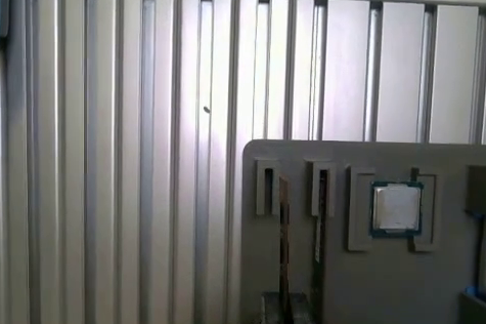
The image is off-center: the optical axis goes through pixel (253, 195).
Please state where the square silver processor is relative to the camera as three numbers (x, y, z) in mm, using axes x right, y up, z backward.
(98, -5, -274)
